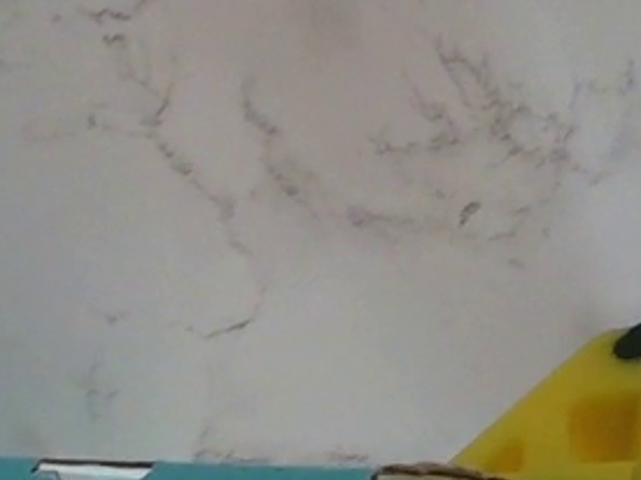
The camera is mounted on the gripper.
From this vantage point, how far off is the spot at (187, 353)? 246 mm
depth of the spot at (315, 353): 281 mm
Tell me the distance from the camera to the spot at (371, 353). 298 mm
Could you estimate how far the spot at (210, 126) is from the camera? 261 mm
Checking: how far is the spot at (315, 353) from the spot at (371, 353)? 25 mm
